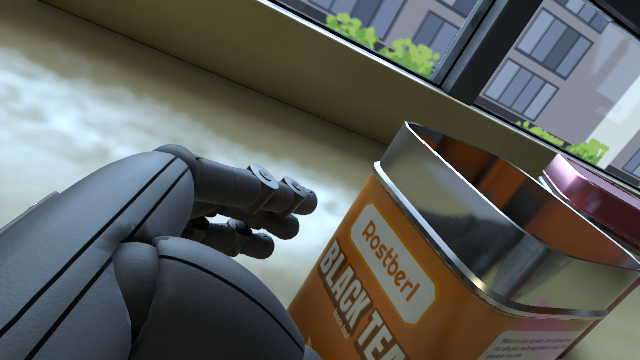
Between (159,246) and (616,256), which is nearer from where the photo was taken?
(159,246)

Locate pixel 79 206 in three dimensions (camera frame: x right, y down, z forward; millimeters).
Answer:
(-44, 5, 79)

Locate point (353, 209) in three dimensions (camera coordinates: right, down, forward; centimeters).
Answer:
(1.3, 1.1, 16.7)

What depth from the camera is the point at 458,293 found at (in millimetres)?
122

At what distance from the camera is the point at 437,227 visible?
0.13 m

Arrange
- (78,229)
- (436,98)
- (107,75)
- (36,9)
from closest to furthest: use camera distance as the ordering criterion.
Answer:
(78,229) < (107,75) < (36,9) < (436,98)

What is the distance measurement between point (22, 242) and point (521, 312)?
0.12 metres

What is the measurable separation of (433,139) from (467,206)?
54 mm

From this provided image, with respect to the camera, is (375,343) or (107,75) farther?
(107,75)

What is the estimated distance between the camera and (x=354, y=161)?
45.7cm

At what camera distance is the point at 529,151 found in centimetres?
62.2

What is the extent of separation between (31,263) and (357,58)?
0.47m

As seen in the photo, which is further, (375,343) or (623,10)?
(623,10)

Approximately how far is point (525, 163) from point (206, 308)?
0.64m

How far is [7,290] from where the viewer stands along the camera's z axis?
2.35 inches

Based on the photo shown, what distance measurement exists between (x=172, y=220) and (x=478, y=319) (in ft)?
0.28

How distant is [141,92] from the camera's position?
0.35 metres

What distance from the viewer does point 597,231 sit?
162 millimetres

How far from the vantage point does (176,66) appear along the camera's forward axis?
1.440 ft

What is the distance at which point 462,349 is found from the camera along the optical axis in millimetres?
124

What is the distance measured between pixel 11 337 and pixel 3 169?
18.7 cm

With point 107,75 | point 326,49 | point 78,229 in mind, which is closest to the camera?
point 78,229

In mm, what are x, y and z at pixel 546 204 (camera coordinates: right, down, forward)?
(93, 10, 180)
